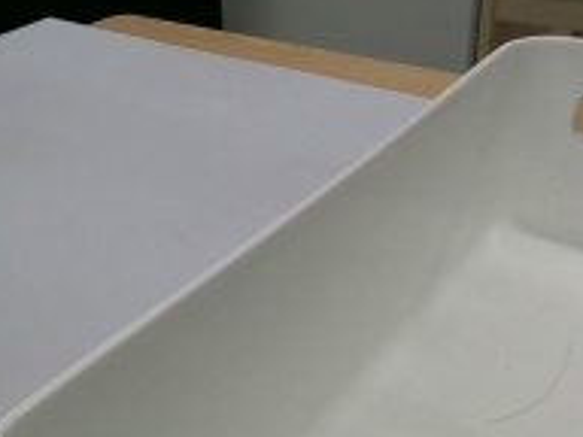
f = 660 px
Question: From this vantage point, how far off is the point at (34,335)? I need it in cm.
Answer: Approx. 28.7 cm

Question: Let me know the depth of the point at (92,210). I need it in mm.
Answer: Approx. 376 mm

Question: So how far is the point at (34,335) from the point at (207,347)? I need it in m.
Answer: Approx. 0.150 m

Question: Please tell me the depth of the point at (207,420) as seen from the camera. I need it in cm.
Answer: Approx. 18.1 cm

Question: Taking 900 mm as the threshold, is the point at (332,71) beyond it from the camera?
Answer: Nope

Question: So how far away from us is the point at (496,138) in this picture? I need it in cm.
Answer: Approx. 29.6 cm

